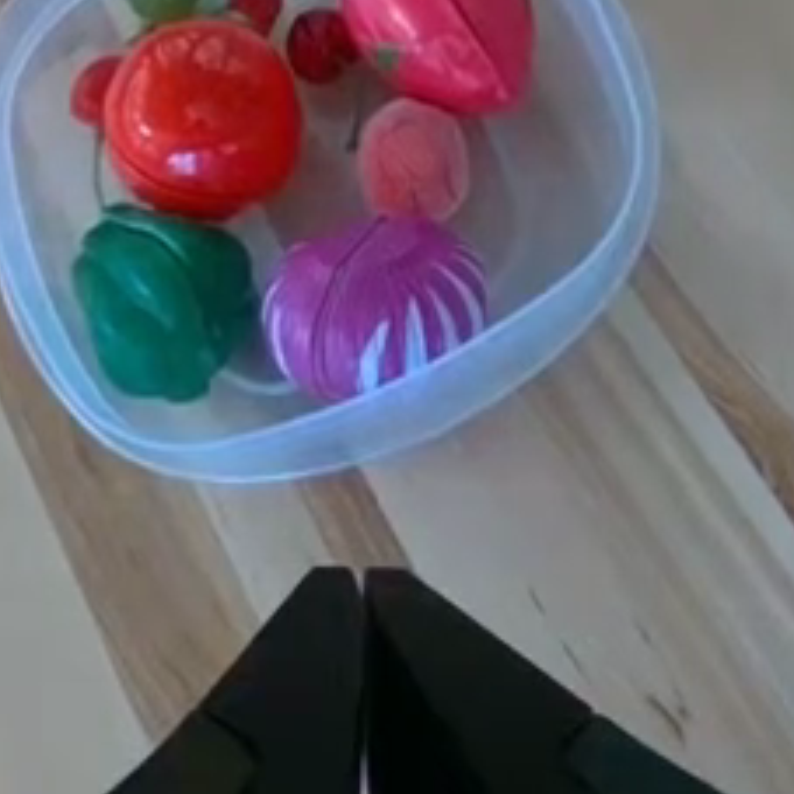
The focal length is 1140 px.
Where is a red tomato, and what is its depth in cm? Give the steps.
Position in the image: (201, 110)
Endpoints: (202, 19), (202, 218)
Apparent span = 218 - 19 = 199 px
Actual span ≈ 5.1 cm
Distance from the camera = focal length · actual span / apparent span = 1140 · 5.1 / 199 = 29.2 cm
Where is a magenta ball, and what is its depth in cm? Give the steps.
Position in the image: (379, 285)
Endpoints: (271, 339), (480, 269)
Apparent span = √((480 - 271)² + (339 - 269)²) = 220 px
Actual span ≈ 5.3 cm
Distance from the camera = focal length · actual span / apparent span = 1140 · 5.3 / 220 = 27.5 cm
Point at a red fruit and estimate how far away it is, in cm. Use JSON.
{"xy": [323, 50], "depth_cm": 31.1}
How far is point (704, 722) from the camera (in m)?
0.253
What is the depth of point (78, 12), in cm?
33.7
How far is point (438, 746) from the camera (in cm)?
7.5
